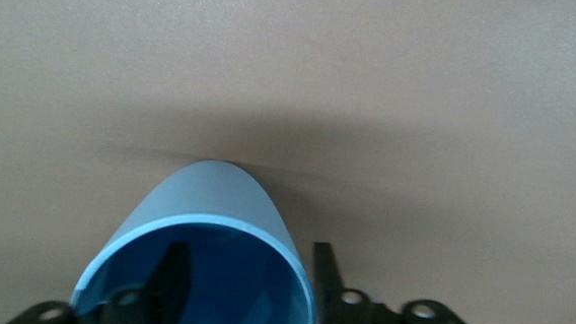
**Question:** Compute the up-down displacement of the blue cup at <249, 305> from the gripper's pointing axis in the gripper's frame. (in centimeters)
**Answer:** 2.4 centimetres down

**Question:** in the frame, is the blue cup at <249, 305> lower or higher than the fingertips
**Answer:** lower

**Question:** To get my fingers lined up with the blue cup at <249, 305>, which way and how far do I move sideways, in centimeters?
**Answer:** 0.1 centimetres to the left

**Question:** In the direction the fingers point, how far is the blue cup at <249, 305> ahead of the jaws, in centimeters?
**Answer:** 0.9 centimetres

